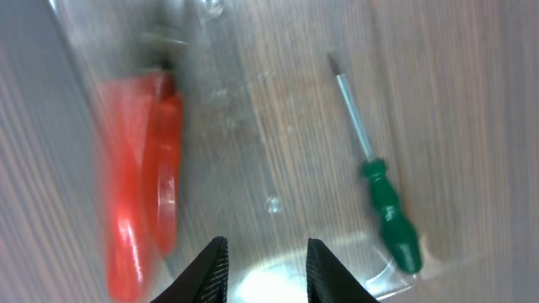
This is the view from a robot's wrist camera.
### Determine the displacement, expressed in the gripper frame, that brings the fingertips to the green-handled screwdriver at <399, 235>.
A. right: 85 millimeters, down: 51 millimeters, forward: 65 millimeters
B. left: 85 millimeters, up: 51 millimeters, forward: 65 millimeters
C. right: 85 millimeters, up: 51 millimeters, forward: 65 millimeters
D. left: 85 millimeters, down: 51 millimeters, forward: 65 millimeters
A

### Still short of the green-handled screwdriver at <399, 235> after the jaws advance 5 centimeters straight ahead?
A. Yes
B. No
A

